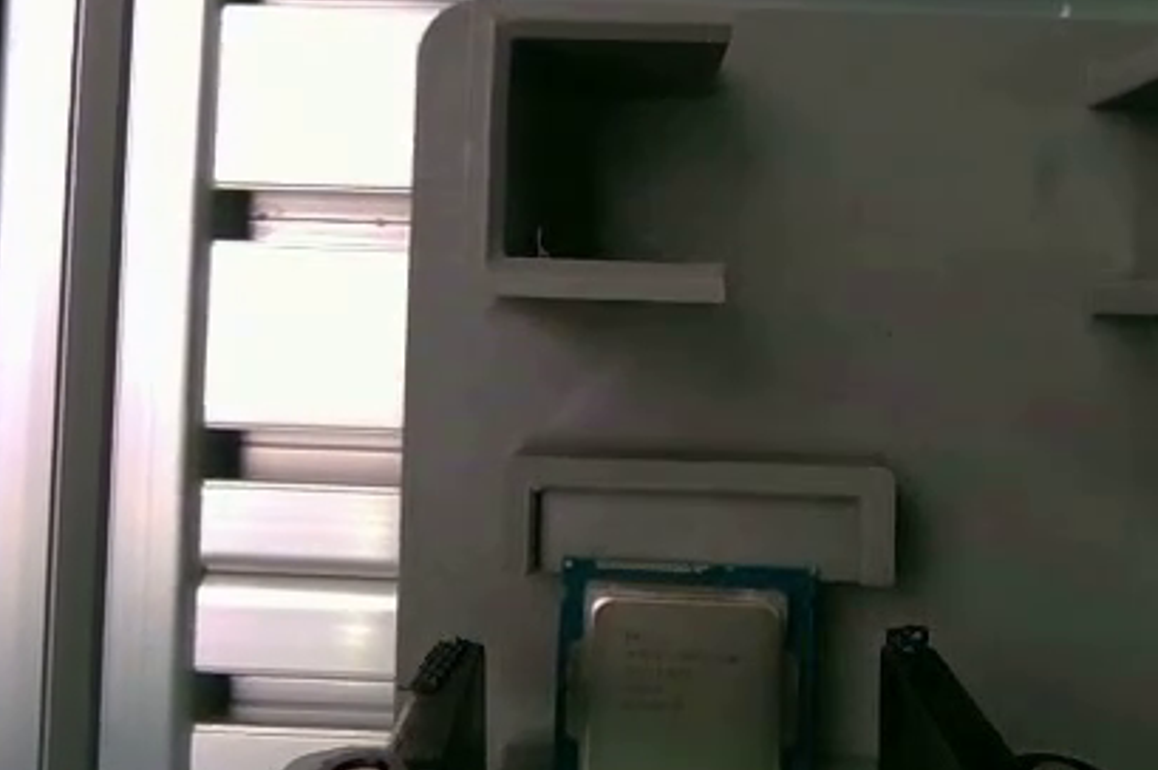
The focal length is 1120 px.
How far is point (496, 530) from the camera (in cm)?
17.8
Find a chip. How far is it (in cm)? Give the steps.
Position in the image: (686, 663)
Endpoints: (558, 683), (806, 693)
Apparent size = sqrt((806 - 558)^2 + (693 - 683)^2) = 248 px
Actual size ≈ 3.7 cm
Depth = focal length * actual size / apparent size = 1120 * 3.7 / 248 = 16.7 cm
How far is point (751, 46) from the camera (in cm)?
18.1
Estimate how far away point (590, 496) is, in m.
0.17
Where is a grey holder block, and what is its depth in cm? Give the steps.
Position in the image: (649, 508)
Endpoints: (517, 513), (894, 524)
Apparent size = sqrt((894 - 517)^2 + (524 - 513)^2) = 377 px
Actual size ≈ 5.6 cm
Depth = focal length * actual size / apparent size = 1120 * 5.6 / 377 = 16.6 cm
